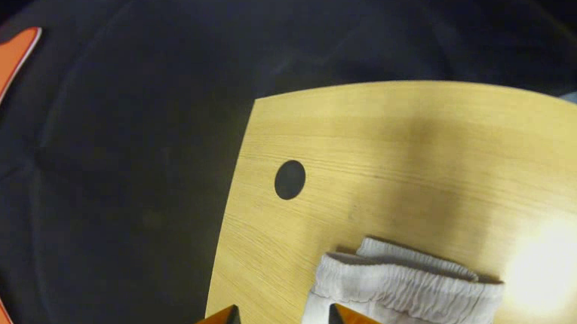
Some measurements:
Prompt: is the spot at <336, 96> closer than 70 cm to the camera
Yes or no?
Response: Yes

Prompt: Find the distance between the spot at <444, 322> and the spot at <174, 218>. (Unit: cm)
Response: 39.5 cm

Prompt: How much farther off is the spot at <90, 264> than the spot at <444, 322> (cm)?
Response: 10.0 cm

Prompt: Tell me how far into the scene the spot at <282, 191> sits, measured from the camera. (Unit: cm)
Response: 35.9 cm

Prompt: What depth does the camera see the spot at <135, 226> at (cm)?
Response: 29.5 cm

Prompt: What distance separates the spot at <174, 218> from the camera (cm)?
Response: 34.9 cm

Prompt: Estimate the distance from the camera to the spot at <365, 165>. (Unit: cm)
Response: 28.0 cm

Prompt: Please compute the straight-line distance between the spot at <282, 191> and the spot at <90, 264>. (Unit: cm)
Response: 32.4 cm

